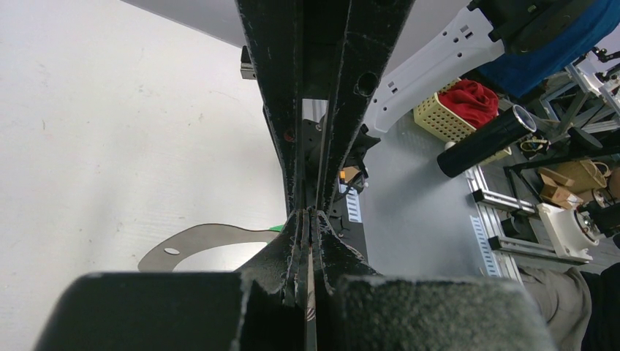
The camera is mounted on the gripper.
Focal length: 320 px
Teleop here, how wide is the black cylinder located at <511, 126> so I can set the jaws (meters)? It's about 0.07 meters across.
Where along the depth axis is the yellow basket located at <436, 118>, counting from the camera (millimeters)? About 809 millimeters.
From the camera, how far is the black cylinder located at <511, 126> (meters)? About 0.66 meters.
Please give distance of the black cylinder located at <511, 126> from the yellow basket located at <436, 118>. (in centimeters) Around 18 centimeters, point to point.
